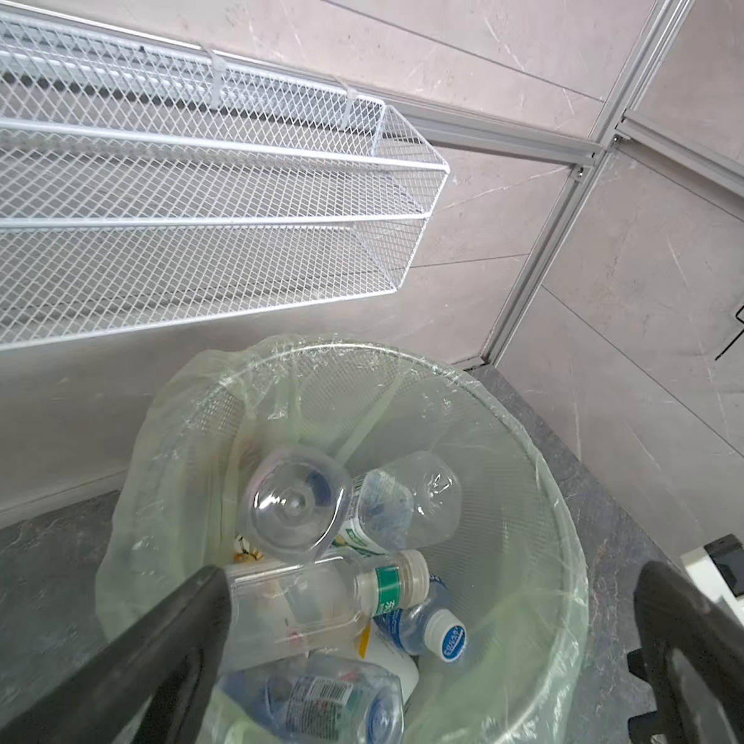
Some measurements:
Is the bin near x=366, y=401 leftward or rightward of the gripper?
left
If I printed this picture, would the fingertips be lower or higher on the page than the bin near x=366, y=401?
lower
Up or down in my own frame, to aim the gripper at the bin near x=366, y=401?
down
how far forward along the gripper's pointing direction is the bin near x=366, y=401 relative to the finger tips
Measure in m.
0.253
